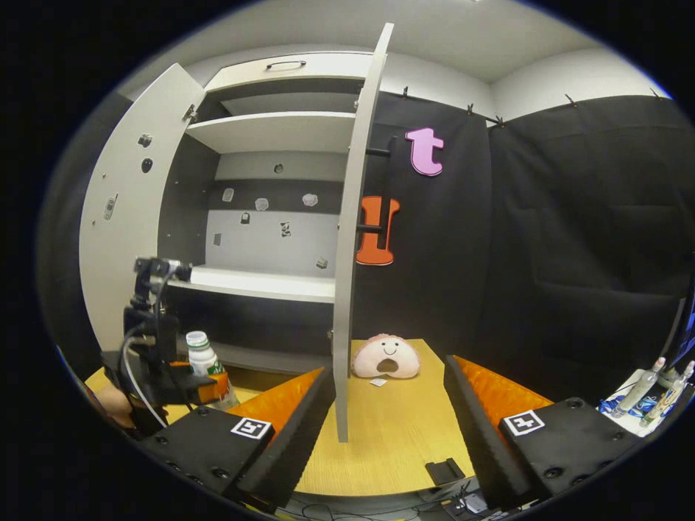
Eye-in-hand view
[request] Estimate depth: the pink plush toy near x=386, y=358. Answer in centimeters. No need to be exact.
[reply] ~69 cm
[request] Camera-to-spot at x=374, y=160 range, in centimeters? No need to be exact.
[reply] ~93 cm
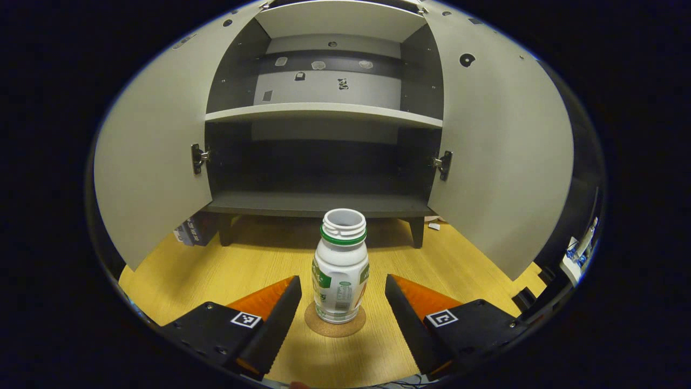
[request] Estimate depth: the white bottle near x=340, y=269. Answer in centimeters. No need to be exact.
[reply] ~12 cm
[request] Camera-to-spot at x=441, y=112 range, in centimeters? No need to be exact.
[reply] ~28 cm
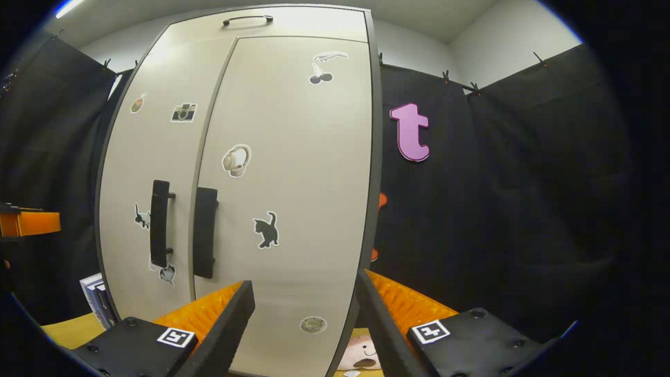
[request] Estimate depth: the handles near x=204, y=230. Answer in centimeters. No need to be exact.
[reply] ~24 cm
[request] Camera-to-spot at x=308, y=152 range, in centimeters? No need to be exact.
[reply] ~32 cm
